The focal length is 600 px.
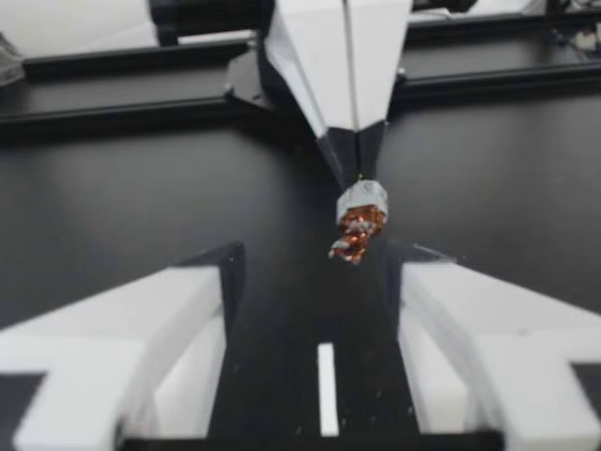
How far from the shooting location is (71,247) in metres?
0.502

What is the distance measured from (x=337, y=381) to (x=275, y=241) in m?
0.145

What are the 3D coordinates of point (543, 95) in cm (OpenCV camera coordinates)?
(23.4, -13.3, 62.5)

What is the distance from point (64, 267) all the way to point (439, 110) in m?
0.389

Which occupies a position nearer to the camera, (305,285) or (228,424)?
(228,424)

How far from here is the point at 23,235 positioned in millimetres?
522

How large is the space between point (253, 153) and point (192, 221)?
0.362 ft

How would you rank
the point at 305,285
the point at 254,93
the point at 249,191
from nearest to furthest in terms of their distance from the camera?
the point at 305,285 → the point at 249,191 → the point at 254,93

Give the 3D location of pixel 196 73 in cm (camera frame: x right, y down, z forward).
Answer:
(-15.2, -18.5, 74.4)

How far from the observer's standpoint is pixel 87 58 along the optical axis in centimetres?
78.2

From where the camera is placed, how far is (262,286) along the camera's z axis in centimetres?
44.4

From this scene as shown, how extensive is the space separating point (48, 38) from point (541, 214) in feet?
2.290

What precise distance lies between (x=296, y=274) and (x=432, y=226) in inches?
4.59

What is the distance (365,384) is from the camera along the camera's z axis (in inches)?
14.53

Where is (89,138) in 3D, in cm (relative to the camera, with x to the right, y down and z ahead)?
(-24.7, -9.0, 64.5)

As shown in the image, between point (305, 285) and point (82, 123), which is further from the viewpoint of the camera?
point (82, 123)

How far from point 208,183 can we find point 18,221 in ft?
0.567

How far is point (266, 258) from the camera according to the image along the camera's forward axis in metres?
0.467

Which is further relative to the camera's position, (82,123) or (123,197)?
(82,123)

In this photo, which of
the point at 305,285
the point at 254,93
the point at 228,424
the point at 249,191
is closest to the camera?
the point at 228,424

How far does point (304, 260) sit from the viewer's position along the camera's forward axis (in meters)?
0.462

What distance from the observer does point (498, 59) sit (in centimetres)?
69.8

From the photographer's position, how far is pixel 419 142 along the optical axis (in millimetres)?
578
